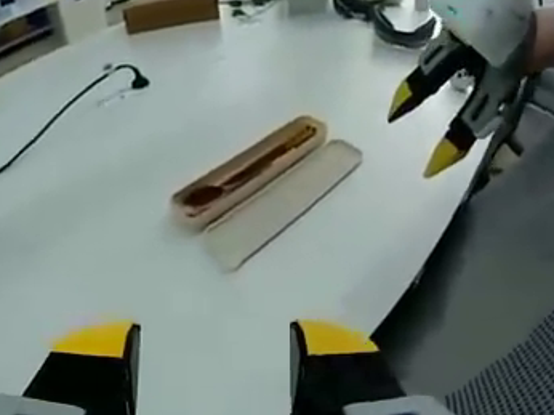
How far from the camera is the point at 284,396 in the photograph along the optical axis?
254 mm

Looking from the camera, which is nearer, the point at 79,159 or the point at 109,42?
the point at 79,159

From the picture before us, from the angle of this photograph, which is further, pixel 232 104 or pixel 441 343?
pixel 232 104

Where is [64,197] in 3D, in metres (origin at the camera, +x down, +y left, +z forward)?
(-0.007, 0.293, 0.406)

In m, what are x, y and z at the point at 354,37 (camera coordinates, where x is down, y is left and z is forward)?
(-0.431, -0.216, 0.789)

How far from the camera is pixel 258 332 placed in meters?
0.294

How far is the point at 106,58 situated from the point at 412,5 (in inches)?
43.80

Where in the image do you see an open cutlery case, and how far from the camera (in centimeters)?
(252,170), 41.8 centimeters

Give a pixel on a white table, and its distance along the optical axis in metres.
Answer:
(63, 244), 0.352 metres

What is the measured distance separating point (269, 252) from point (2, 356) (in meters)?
0.318

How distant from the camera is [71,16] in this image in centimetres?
217.2

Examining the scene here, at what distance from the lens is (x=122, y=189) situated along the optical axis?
41.8 centimetres

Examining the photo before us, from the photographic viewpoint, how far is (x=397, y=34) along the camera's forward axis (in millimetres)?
713

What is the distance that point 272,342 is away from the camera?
0.289 m

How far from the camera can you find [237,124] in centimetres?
51.6

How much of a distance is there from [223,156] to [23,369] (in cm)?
37.2

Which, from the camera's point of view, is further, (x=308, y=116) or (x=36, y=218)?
(x=308, y=116)

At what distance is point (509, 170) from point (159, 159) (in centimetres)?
46.4

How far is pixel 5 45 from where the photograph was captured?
130.24 inches
